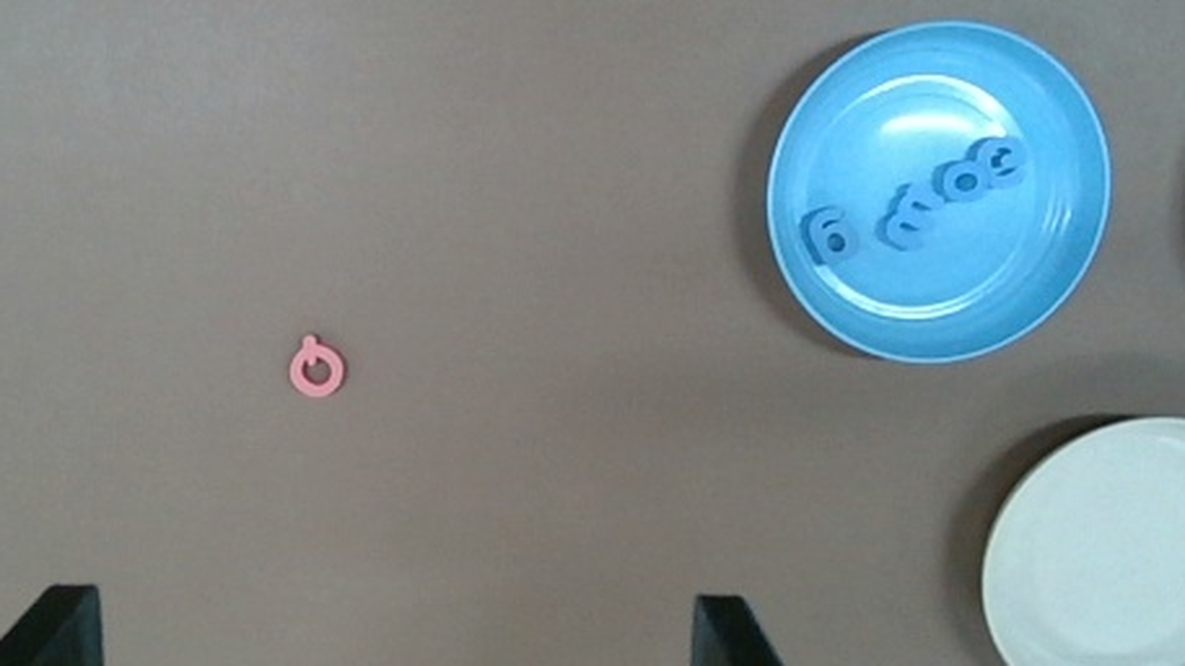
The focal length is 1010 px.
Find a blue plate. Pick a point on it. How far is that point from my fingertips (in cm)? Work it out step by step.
Where the fingertips would meet: at (399, 641), depth: about 16.4 cm
Blue plate: at (939, 172), depth: about 59.0 cm
Forward = object depth - fingertip depth = 59.0 - 16.4 = 42.6 cm
Right of the fingertips: about 29.2 cm
Down from the fingertips: about -11.5 cm
Distance = sqrt(forward^2 + right^2 + down^2) = sqrt(42.6^2 + 29.2^2 + (-11.5)^2) = 52.9 cm
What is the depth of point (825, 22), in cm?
58.7
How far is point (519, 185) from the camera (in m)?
0.603
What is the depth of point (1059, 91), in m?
0.571
